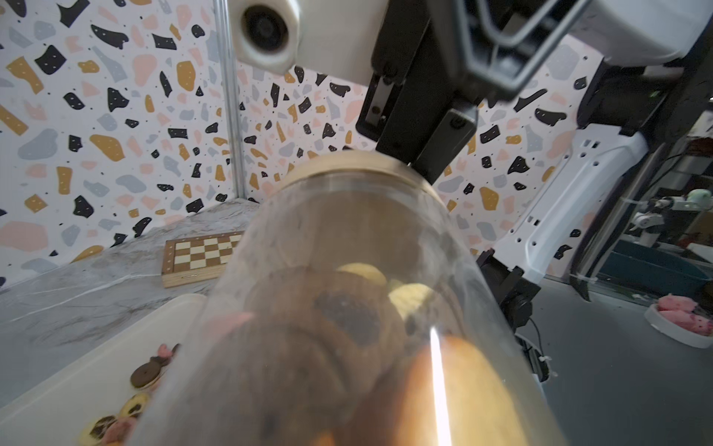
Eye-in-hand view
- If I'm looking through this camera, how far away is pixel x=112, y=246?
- 56.8 cm
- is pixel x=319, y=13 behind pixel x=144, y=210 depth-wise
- no
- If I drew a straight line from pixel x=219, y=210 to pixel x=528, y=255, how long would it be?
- 75.8 cm
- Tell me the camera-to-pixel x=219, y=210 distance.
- 74.2 cm
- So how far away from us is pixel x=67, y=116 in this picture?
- 45.6 cm
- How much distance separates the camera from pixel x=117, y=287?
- 43.4 cm
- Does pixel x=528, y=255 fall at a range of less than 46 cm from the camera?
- yes
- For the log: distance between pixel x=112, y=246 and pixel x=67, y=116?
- 25.6 cm
